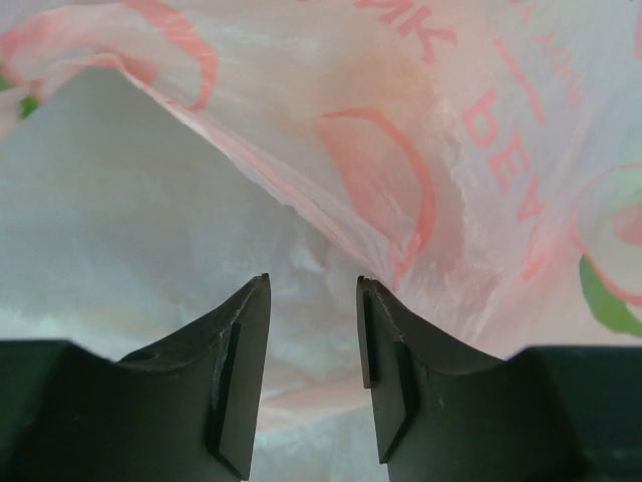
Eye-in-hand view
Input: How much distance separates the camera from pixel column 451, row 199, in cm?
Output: 19.1 centimeters.
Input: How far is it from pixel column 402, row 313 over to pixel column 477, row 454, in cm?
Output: 5.8 centimeters.
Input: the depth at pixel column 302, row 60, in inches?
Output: 7.3 inches.
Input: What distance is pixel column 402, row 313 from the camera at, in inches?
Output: 4.2 inches.
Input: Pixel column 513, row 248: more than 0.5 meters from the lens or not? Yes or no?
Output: No.
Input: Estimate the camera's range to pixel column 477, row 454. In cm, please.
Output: 4.8 centimeters.
